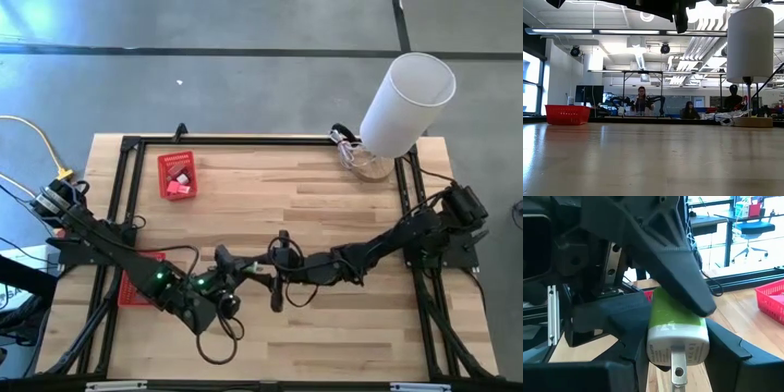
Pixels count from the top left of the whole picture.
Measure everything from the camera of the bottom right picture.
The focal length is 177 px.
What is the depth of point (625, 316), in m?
0.130
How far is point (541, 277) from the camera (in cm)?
11.7
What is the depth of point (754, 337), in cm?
37.3
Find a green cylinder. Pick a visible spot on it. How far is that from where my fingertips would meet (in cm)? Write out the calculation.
Where the fingertips would meet: pixel (677, 324), depth ≈ 10.9 cm
Green cylinder: pixel (675, 318), depth ≈ 8.6 cm
Ahead = object depth - fingertip depth = 8.6 - 10.9 = -2.3 cm
Right of the fingertips ≈ -0.3 cm
Down from the fingertips ≈ -0.6 cm
Straight-line distance = √(ahead² + right² + down²) = √((-2.3)² + (-0.3)² + (-0.6)²) = 2.4 cm
